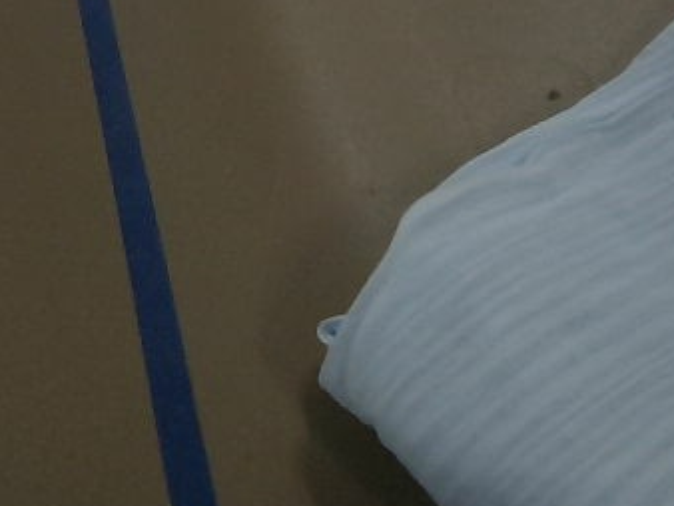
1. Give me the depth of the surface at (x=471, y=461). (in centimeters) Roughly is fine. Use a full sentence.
The surface at (x=471, y=461) appears at a camera distance of 20 centimeters.
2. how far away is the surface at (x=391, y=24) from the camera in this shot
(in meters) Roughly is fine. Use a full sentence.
Relative to the camera, the surface at (x=391, y=24) sits at a depth of 0.28 meters.
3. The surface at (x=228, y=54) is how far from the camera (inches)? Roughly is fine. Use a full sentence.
The surface at (x=228, y=54) sits 11 inches from the camera.
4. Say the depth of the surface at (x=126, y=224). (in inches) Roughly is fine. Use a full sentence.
Looking through the camera, the surface at (x=126, y=224) is about 10 inches away.
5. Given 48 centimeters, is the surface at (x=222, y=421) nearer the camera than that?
yep
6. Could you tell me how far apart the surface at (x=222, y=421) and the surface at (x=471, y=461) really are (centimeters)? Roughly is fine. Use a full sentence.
The vector from the surface at (x=222, y=421) to the surface at (x=471, y=461) has a length of 6 centimeters.
